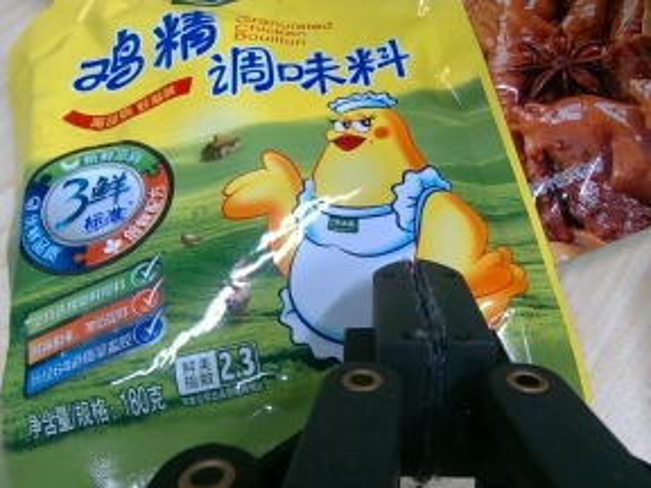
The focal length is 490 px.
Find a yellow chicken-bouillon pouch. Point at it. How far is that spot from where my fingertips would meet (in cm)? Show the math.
Where the fingertips would meet: pixel (412, 304), depth ≈ 11.4 cm
Yellow chicken-bouillon pouch: pixel (265, 152), depth ≈ 13.0 cm
Ahead = object depth - fingertip depth = 13.0 - 11.4 = 1.6 cm
Right of the fingertips ≈ -3.8 cm
Down from the fingertips ≈ -3.9 cm
Distance = sqrt(ahead^2 + right^2 + down^2) = sqrt(1.6^2 + (-3.8)^2 + (-3.9)^2) = 5.7 cm
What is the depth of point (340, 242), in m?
0.118
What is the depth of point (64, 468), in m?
0.106
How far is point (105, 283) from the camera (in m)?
0.117
